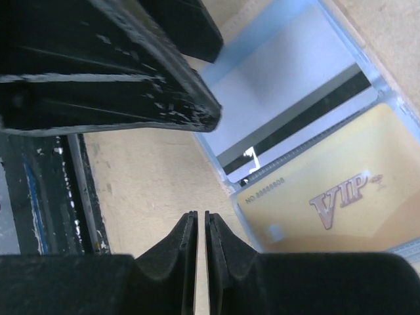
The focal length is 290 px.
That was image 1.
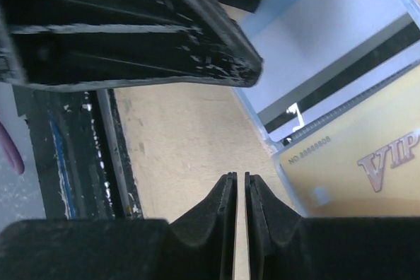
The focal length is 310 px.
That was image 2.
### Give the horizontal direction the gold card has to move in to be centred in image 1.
left

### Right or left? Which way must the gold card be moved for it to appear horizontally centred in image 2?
left

